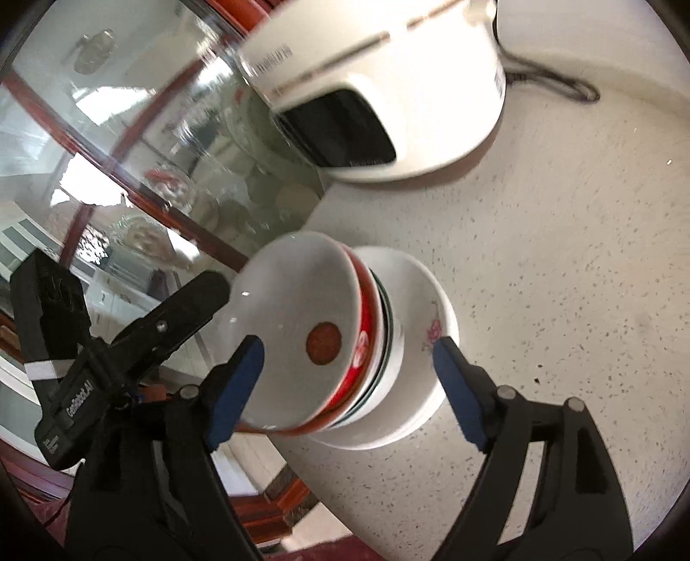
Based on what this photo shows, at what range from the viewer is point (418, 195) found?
0.699 feet

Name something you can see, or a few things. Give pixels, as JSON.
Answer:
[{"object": "power cord", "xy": [556, 82]}]

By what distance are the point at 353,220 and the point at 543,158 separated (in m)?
0.185

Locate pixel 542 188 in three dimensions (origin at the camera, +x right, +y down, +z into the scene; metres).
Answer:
(0.148, -0.069, 0.150)

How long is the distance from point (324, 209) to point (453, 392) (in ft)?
0.743

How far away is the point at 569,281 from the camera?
0.117m

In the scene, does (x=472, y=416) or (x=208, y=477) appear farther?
(x=472, y=416)

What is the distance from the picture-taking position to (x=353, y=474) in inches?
5.62

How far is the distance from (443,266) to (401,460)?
13.0 centimetres

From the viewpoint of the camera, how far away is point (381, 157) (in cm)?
17.1

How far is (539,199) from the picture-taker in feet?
0.490

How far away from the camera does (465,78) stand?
0.460ft

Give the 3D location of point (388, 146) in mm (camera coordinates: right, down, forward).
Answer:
(29, -91, 162)

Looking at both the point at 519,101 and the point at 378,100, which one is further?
the point at 519,101

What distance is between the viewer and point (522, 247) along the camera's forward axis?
0.144 meters

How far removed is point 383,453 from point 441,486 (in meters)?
0.045

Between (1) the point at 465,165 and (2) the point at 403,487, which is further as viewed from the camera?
(1) the point at 465,165

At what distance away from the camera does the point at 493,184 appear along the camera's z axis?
178 mm
